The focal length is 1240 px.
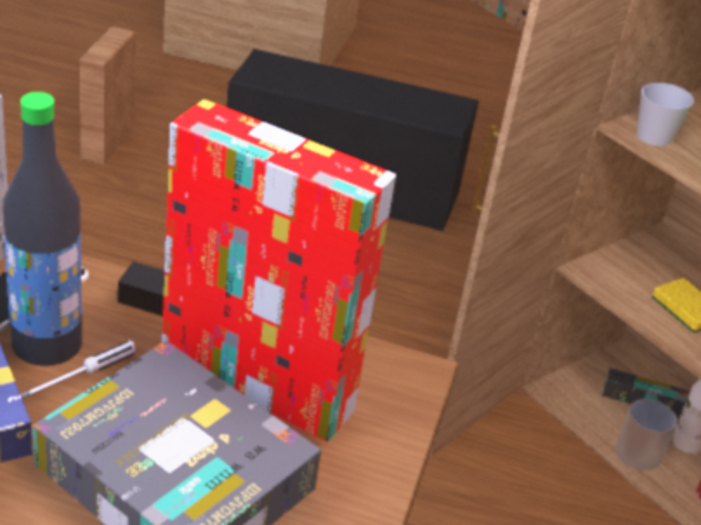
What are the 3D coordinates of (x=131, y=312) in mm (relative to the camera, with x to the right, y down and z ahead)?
(-243, 56, 1357)

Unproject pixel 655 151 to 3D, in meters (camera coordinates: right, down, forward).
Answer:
(0.517, -0.190, 2.196)

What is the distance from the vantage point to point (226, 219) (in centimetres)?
115.3

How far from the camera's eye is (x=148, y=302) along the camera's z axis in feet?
4.438

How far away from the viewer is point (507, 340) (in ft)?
8.024

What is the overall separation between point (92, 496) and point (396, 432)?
0.322 metres

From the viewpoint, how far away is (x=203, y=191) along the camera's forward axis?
1.149 m

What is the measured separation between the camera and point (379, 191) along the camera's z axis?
1079mm

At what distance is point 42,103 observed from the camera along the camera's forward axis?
111.7 centimetres

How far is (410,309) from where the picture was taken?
9.190ft

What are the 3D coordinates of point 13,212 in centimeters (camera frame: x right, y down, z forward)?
(-32.3, -4.8, 116.2)

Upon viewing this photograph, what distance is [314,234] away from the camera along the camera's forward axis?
3.635 feet

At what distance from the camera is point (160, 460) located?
3.670 ft
